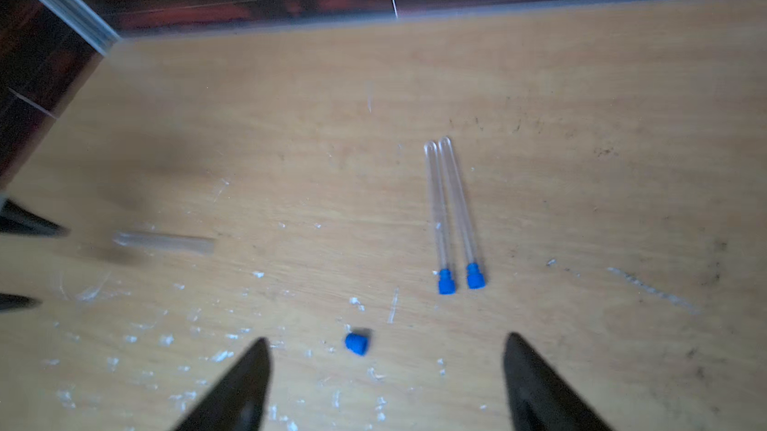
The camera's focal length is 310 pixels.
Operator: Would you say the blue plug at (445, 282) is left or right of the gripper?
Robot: right
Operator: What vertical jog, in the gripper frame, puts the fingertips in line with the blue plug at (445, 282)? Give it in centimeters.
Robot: down by 13
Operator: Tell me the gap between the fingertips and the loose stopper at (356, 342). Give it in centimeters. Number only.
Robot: 22
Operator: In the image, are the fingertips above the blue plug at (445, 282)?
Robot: no
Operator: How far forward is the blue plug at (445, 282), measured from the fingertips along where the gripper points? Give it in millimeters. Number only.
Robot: 161
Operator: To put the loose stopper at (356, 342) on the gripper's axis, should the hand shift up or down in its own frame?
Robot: down
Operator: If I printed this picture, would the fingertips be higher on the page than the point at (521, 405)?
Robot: yes
